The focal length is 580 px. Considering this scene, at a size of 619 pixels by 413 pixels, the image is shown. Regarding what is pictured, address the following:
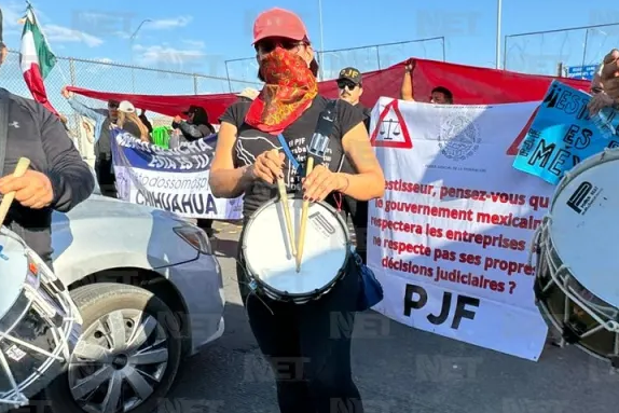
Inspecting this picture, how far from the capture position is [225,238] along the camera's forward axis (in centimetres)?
817

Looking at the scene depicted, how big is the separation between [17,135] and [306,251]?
1107 millimetres

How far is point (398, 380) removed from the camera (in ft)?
12.0

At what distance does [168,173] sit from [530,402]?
18.9 feet

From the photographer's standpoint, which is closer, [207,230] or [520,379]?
[520,379]

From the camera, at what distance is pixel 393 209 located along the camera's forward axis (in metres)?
4.56

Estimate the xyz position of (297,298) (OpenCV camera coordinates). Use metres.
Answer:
(-0.02, 0.32, 2.07)

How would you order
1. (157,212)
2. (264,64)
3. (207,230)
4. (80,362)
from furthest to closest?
(207,230)
(157,212)
(80,362)
(264,64)

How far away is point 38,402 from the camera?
3.00m

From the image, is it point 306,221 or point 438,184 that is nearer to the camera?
point 306,221

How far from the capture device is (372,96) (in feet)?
23.0

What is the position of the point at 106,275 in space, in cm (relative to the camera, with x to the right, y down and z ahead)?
(-100, 35, 325)

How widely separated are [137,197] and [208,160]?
58.9 inches

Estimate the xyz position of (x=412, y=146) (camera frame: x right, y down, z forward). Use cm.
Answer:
(82, -47, 440)

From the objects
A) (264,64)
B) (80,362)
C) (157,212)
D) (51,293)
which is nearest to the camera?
(51,293)

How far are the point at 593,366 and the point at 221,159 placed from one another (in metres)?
2.84

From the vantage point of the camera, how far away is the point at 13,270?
1908 millimetres

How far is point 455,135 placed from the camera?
4.13 meters

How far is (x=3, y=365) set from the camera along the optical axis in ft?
6.02

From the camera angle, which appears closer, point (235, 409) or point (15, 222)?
point (15, 222)

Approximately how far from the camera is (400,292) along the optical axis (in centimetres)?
453

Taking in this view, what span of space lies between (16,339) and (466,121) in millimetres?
3120

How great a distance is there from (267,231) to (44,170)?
844mm
